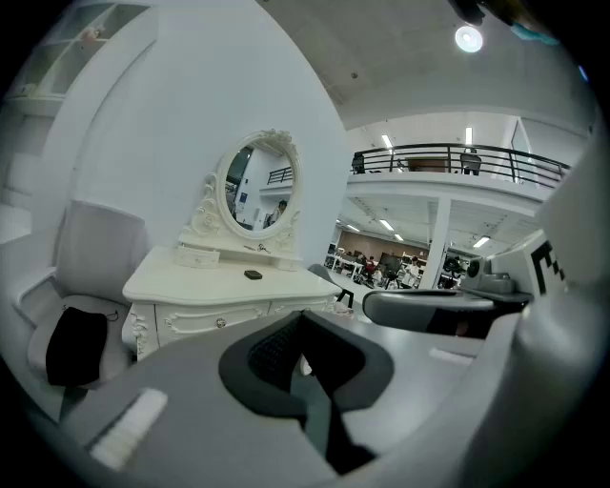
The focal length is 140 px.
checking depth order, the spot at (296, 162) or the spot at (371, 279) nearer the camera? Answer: The spot at (296, 162) is nearer the lens.
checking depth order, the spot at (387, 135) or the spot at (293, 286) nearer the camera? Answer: The spot at (293, 286) is nearer the lens.
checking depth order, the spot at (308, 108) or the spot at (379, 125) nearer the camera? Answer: The spot at (308, 108) is nearer the lens.
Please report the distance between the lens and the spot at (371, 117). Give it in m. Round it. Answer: Estimated at 3.4 metres.
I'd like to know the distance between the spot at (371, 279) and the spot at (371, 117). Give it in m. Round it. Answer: 6.1 metres or so.
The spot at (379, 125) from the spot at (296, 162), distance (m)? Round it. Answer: About 5.1 metres, straight-line.
